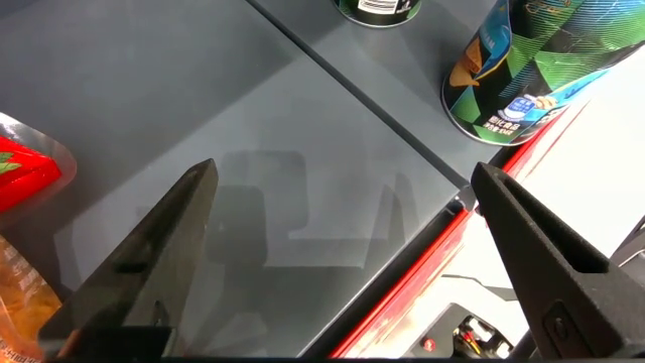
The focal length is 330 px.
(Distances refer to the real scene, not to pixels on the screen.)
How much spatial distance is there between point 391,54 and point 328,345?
185mm

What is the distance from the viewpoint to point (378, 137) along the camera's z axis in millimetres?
203

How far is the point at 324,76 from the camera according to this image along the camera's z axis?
218mm

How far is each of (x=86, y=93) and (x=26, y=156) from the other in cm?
5.3

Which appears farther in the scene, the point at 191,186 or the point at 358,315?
the point at 358,315

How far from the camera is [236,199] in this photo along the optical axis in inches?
7.25

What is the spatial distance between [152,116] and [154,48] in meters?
0.05

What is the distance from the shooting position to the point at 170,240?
0.293ft

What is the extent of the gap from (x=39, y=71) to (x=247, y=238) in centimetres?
17.2

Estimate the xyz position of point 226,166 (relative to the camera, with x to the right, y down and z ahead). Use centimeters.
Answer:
(-5.5, -1.2, 19.1)

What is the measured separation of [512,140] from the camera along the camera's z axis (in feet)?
0.64

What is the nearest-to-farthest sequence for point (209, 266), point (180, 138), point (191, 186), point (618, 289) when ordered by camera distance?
point (618, 289) < point (191, 186) < point (209, 266) < point (180, 138)

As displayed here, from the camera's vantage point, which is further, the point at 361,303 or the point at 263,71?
the point at 263,71

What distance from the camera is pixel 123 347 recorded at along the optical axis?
0.06 m

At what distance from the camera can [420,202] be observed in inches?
7.39

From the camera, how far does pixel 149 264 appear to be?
0.08m

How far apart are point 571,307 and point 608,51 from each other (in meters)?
0.11

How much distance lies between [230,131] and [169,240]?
0.12m

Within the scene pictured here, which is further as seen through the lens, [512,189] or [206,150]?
[206,150]

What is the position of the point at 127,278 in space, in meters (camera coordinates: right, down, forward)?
(-0.045, 0.021, 0.077)

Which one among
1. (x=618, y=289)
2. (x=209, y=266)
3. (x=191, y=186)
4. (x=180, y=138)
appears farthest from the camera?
(x=180, y=138)

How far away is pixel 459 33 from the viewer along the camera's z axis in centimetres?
23.5

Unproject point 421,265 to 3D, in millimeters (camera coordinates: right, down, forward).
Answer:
(52, 40, 172)
